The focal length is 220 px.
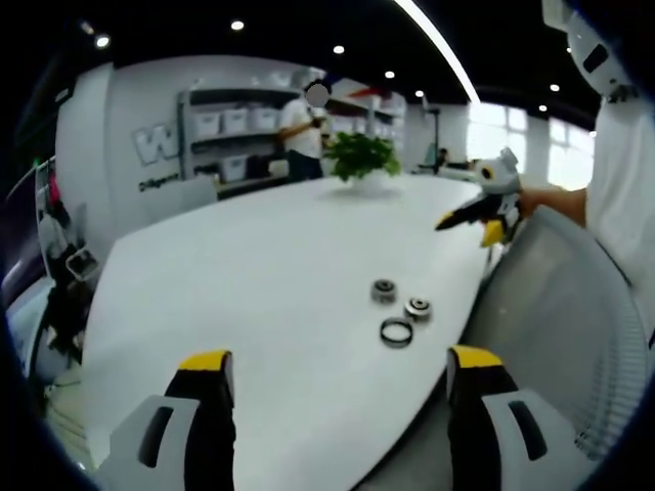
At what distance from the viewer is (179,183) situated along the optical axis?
1.011 metres

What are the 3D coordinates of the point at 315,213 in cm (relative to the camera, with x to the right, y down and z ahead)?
(-6.6, -12.9, 74.6)

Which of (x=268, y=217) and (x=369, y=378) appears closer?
(x=369, y=378)

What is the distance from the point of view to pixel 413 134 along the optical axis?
4.425 meters

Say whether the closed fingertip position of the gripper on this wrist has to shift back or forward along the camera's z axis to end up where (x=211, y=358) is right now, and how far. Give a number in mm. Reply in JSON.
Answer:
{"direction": "back", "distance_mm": 31}

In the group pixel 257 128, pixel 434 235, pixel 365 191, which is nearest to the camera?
pixel 434 235

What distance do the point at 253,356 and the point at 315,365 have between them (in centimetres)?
7.9

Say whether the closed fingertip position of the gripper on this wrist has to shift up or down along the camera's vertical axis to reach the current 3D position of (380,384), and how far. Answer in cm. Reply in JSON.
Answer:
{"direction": "down", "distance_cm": 8.6}

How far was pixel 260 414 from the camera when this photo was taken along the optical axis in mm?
164

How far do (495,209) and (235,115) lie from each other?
2.314 metres

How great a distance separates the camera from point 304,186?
1256 mm

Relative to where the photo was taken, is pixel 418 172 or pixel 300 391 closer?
pixel 300 391

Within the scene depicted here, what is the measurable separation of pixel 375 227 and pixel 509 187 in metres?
0.391

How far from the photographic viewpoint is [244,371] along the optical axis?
8.30 inches

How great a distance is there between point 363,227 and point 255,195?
0.748 m

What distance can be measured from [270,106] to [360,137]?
2.203 metres

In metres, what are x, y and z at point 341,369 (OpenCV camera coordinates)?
(0.007, 0.134, 0.219)

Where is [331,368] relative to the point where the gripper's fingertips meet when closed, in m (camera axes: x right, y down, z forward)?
(-0.008, 0.076, 0.106)

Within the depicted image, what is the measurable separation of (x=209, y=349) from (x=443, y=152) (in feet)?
16.102

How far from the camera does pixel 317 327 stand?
28.1 cm

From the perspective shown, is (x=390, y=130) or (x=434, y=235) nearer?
(x=434, y=235)

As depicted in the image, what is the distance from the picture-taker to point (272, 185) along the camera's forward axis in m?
2.821

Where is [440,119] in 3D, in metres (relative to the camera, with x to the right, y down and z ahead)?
(2.540, -3.156, 4.078)

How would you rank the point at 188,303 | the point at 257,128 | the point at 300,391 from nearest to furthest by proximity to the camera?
the point at 300,391 < the point at 188,303 < the point at 257,128

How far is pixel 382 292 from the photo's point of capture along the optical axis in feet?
1.039

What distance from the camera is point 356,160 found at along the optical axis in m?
0.894

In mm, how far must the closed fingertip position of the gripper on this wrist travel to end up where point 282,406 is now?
130
